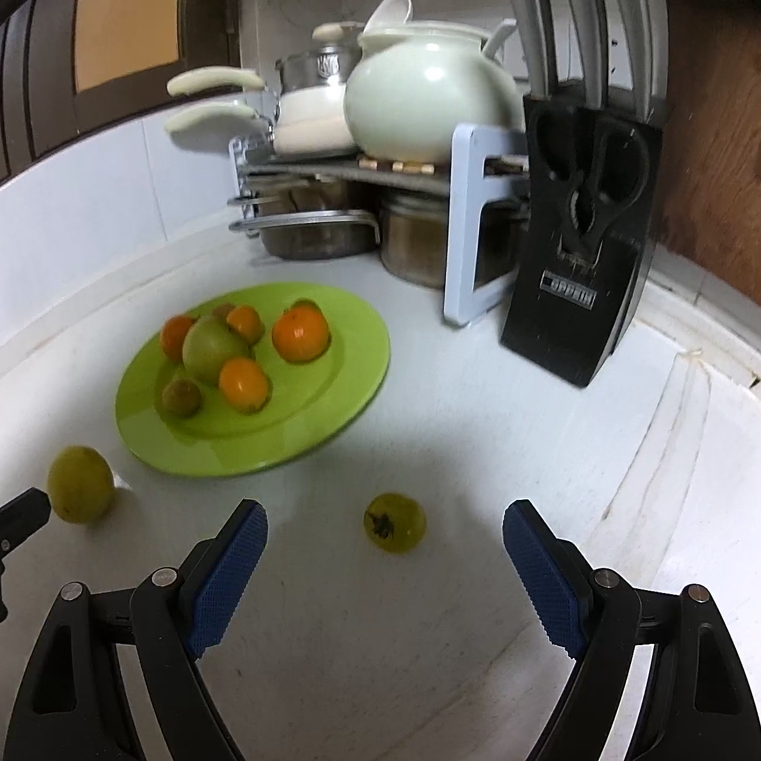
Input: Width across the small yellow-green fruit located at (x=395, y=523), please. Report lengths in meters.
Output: 0.029 m wide.
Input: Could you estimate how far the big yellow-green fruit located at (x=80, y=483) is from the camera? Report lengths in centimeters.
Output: 15.0 cm.
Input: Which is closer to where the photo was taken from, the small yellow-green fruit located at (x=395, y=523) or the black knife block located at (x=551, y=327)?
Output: the small yellow-green fruit
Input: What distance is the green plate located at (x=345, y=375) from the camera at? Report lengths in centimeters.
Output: It's about 24.3 cm away.
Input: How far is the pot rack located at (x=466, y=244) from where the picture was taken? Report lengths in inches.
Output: Maybe 9.2 in.
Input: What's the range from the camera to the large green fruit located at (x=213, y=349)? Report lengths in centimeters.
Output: Roughly 22.5 cm from the viewpoint.
